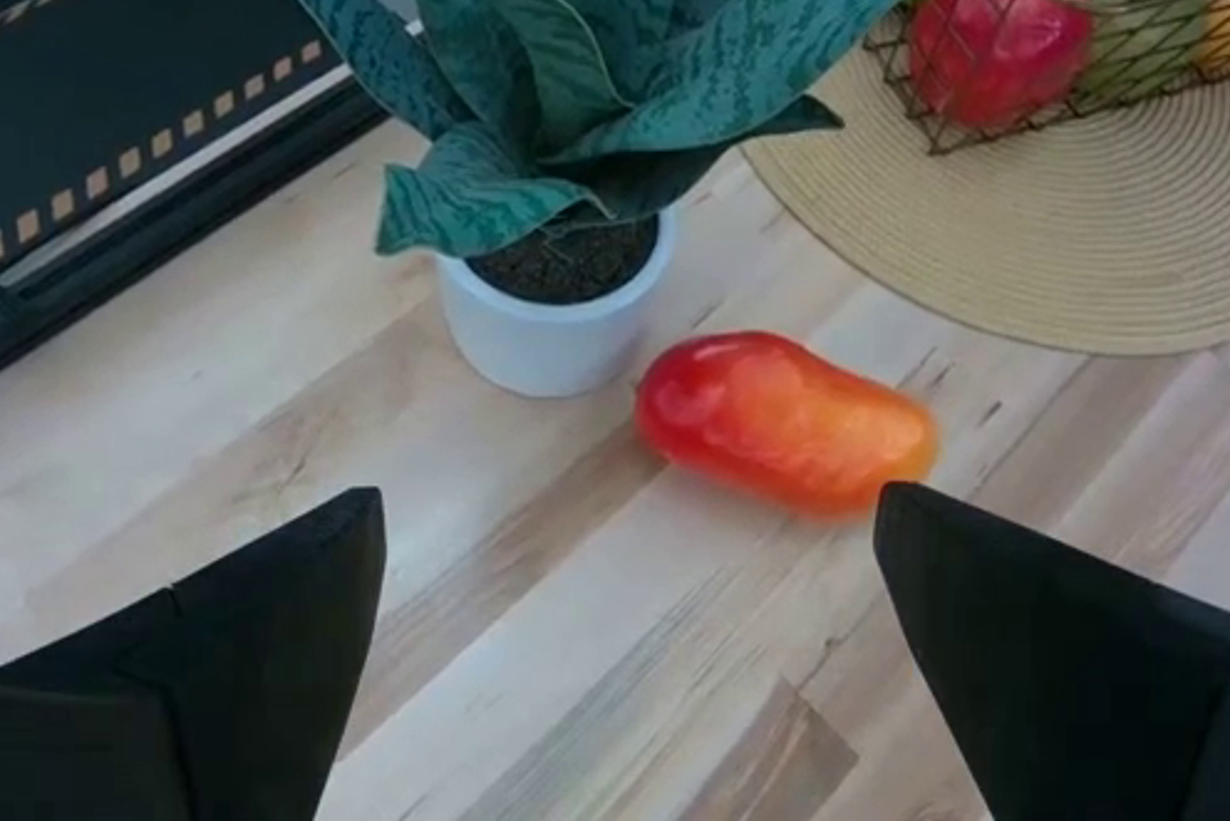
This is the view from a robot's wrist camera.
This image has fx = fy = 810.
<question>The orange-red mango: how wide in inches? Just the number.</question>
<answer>2.3</answer>
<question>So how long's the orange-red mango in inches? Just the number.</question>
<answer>4.4</answer>
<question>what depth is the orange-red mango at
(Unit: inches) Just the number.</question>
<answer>11.7</answer>
